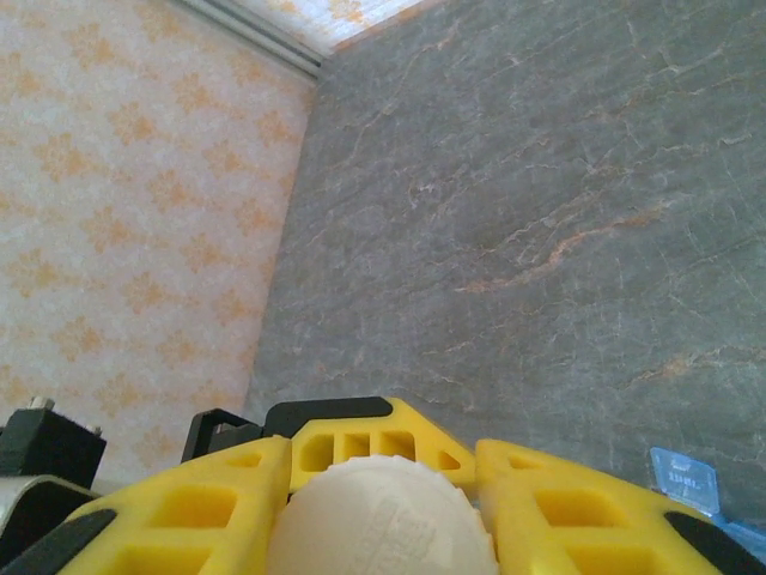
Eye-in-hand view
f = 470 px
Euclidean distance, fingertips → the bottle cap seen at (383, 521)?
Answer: About 0.020 meters straight-line.
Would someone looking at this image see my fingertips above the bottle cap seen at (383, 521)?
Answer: Yes.
